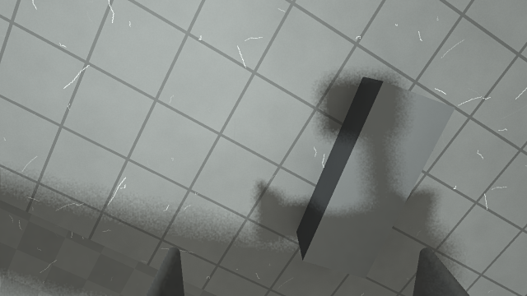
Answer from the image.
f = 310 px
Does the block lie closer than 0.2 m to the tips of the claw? yes
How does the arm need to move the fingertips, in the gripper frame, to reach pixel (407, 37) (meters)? right: 0.076 m; up: 0.080 m; forward: 0.120 m
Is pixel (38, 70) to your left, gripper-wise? yes
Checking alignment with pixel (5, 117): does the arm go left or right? left
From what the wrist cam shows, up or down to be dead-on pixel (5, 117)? up
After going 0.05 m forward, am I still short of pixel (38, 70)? yes
